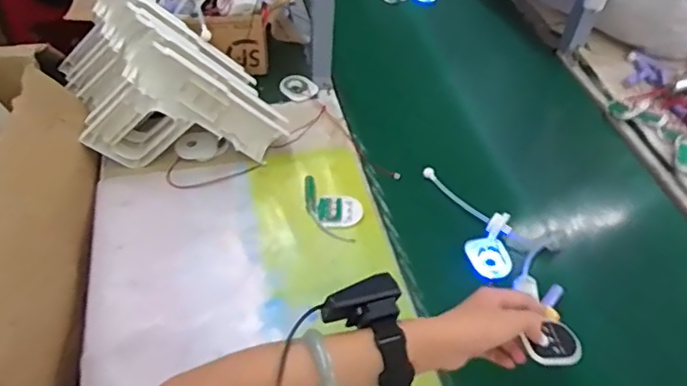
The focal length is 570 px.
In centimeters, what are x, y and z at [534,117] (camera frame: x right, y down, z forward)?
(40.5, -15.9, 123.3)

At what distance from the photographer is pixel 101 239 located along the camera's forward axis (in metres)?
0.70

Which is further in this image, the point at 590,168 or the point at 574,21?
the point at 590,168

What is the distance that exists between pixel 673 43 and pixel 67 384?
1.04 metres

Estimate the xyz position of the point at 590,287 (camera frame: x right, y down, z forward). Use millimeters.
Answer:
(316, 121, 737)

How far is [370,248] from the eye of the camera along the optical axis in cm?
70.7

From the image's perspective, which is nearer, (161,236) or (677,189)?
(161,236)

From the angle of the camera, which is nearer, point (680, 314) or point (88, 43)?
point (680, 314)

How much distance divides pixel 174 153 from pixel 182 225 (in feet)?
0.42

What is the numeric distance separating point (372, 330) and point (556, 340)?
190 millimetres

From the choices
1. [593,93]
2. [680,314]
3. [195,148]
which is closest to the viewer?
[680,314]

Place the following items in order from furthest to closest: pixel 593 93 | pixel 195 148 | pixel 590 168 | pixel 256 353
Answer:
1. pixel 590 168
2. pixel 593 93
3. pixel 195 148
4. pixel 256 353

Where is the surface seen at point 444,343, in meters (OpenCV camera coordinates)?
(0.088, 0.132, 0.497)

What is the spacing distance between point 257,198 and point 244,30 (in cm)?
28.1

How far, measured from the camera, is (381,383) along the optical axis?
48.5cm

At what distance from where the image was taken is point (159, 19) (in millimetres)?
769

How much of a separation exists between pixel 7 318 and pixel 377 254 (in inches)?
15.84

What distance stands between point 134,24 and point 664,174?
75.9 cm

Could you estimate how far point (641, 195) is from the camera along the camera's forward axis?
1143 mm

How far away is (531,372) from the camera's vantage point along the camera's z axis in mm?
741

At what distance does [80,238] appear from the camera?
681 millimetres

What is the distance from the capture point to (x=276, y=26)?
0.97 metres

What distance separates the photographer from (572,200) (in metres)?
1.20
